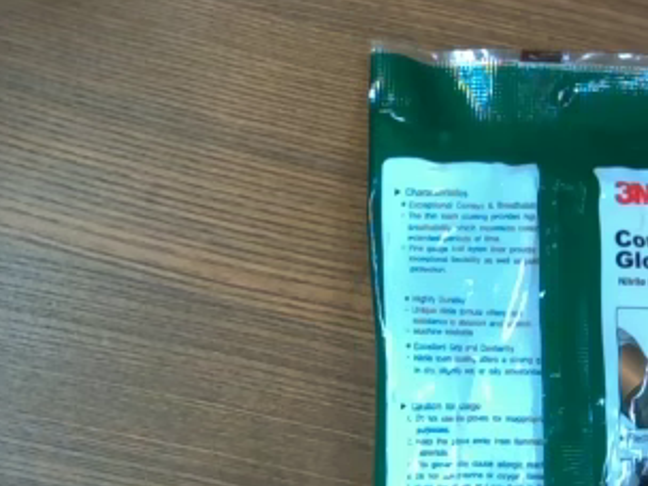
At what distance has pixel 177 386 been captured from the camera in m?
0.23

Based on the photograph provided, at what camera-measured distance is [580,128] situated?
0.25 metres

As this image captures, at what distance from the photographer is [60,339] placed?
0.22 m

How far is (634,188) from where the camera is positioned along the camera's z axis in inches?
9.41

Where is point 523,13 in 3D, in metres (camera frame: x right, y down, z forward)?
(0.072, -0.084, 0.259)

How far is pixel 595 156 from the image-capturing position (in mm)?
244

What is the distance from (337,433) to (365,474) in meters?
0.02

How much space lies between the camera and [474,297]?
227mm

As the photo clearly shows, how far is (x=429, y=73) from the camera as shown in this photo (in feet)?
0.82

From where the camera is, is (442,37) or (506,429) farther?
(442,37)

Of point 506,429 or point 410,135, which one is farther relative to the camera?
point 410,135

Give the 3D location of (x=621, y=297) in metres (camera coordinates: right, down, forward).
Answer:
(0.096, 0.018, 0.230)

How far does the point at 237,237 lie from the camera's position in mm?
235

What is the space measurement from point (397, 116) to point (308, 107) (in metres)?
0.03

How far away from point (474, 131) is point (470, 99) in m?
0.01

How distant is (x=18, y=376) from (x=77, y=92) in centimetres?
9.8

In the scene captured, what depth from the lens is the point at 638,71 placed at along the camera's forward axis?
10.17 inches

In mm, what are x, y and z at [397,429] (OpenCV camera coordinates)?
(23, 59, 218)

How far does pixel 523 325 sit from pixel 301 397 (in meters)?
0.08

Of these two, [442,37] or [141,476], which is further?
[442,37]

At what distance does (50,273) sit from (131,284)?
2.7 cm
